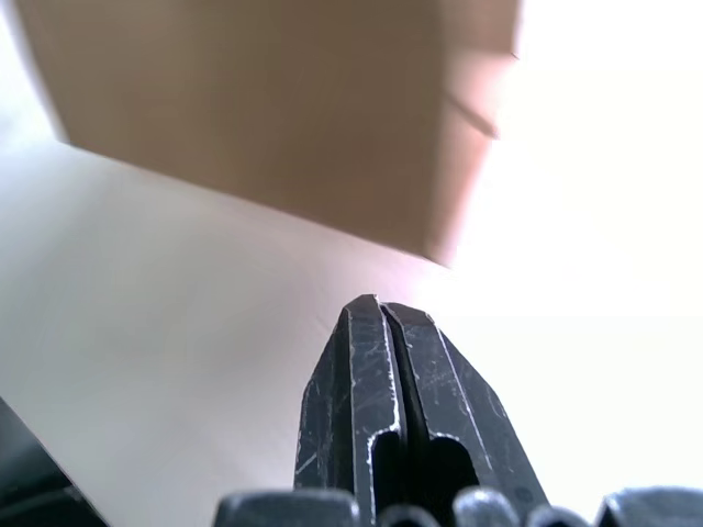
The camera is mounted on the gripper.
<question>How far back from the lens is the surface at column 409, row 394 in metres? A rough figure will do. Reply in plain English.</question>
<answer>Roughly 0.06 m from the viewpoint.</answer>
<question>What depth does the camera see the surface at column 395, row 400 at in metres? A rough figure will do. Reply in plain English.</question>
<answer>Looks like 0.06 m.</answer>
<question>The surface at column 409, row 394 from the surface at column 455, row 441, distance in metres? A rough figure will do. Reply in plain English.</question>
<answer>Around 0.01 m.</answer>
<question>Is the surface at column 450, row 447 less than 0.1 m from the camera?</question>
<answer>Yes</answer>
